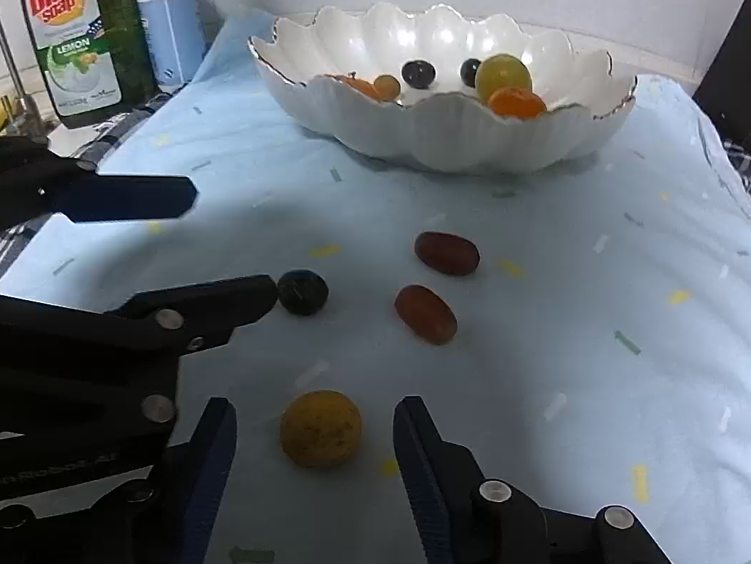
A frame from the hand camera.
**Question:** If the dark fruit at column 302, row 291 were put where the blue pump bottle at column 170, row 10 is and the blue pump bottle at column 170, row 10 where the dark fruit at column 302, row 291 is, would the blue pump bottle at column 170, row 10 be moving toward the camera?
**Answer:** yes

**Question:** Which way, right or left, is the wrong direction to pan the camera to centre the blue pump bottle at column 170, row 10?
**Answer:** right

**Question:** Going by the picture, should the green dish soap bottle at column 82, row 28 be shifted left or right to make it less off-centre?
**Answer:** right

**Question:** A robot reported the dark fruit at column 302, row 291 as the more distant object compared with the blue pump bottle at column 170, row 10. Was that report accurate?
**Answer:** no

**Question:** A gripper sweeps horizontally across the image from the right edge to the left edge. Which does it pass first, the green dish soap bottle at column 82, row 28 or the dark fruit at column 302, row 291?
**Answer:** the dark fruit

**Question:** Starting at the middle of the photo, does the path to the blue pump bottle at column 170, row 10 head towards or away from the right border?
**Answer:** away from

